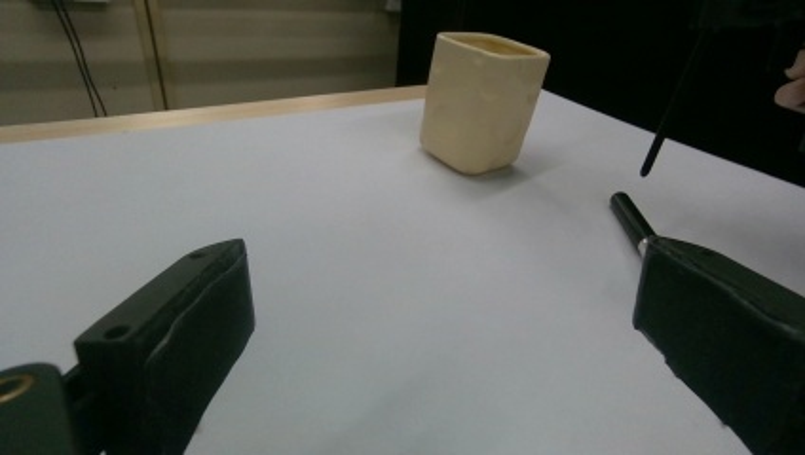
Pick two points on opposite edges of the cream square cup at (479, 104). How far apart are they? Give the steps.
Real size ~ 9.7 cm
Edge pixels: (427, 88), (531, 120)
Apparent size = sqrt((531 - 427)**2 + (120 - 88)**2) = 109 px
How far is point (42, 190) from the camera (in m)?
0.272
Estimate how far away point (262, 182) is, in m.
0.320
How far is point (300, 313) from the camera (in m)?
0.219
